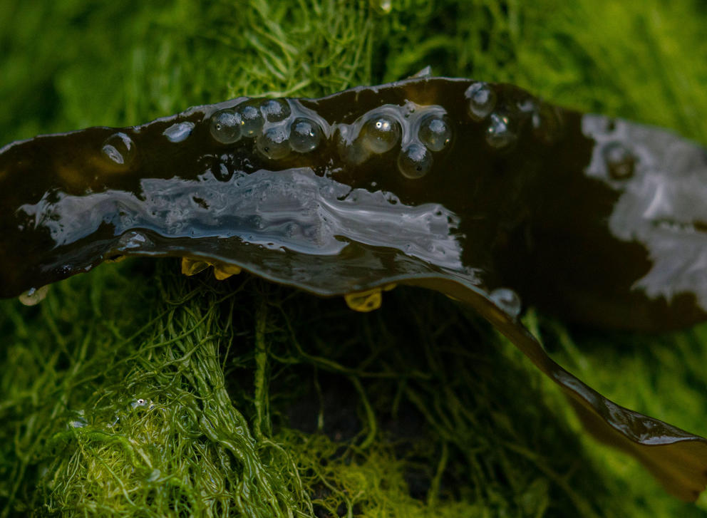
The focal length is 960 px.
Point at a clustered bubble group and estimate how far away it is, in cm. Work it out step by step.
Position in the image: (269, 127)
Endpoints: (210, 120), (323, 132)
Size in pixels = √((323 − 210)² + (132 − 120)²) = 114 px
True size ≈ 1.3 cm
Depth = focal length × true size / size in pixels = 960 × 1.3 / 114 = 10.9 cm
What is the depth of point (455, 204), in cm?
11.5
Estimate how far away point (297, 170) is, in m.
0.111
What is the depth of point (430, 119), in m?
0.113
